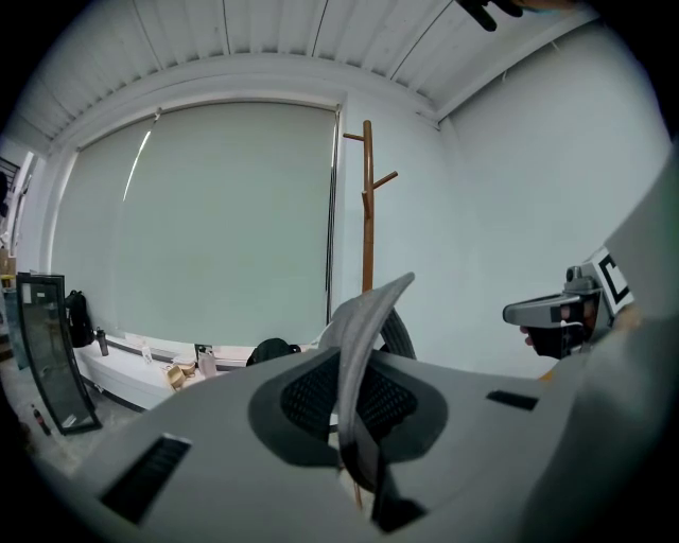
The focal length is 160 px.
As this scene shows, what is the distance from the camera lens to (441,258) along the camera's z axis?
1.075 m

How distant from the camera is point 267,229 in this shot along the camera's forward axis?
921 mm

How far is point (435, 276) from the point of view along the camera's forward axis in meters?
1.051

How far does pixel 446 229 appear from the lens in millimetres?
1104

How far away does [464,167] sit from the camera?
1.029 m

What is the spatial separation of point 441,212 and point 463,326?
3.003ft

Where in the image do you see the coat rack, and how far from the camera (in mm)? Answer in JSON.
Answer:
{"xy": [367, 202], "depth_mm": 413}

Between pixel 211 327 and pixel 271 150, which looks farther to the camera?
pixel 271 150

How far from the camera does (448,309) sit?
1.105m

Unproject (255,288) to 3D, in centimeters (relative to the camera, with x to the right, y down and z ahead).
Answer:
(-52.1, 11.0, 90.0)

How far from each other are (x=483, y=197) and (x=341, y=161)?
110.9 cm

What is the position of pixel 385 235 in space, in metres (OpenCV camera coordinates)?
(0.265, -0.209, 0.919)

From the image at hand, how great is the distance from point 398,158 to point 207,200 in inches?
52.02

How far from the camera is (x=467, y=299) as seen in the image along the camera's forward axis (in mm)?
1051

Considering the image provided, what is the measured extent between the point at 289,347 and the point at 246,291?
1.383 feet

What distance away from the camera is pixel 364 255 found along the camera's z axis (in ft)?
1.563

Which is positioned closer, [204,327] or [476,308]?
[204,327]
